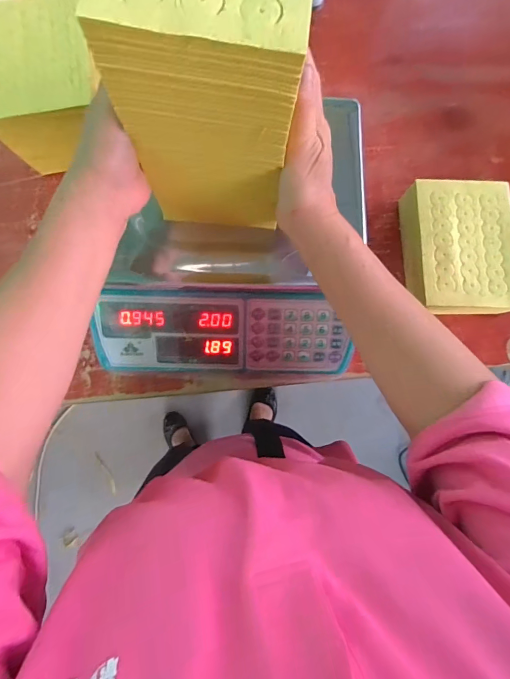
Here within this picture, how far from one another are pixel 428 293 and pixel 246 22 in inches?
13.24

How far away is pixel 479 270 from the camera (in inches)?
16.31

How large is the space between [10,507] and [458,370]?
0.33 m

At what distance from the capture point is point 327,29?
484 mm

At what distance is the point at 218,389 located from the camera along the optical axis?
0.47 m

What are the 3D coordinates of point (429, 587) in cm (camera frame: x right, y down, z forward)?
(8.9, 12.3, 19.9)

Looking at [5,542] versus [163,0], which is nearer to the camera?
[163,0]

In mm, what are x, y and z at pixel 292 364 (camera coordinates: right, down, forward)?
(46, 26, 432)

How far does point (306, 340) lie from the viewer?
1.363 feet

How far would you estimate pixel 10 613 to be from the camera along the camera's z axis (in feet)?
0.67

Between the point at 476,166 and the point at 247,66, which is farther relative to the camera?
the point at 476,166

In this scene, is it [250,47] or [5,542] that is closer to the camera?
[250,47]

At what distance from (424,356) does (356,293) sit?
0.250 feet

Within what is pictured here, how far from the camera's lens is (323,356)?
0.42 m

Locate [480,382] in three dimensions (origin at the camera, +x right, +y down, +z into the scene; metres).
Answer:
(0.182, 0.032, 0.294)

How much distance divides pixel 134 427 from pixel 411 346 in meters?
1.20

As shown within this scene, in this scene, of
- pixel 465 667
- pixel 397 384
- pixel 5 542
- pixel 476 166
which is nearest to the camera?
pixel 465 667

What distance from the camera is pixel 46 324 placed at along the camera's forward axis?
10.65 inches

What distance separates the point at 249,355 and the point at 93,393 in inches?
8.03

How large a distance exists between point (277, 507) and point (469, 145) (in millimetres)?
532

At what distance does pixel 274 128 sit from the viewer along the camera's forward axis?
0.748 ft

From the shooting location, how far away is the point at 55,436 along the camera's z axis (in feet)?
4.25

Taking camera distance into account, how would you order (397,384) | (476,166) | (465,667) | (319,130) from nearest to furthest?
(465,667) < (319,130) < (397,384) < (476,166)
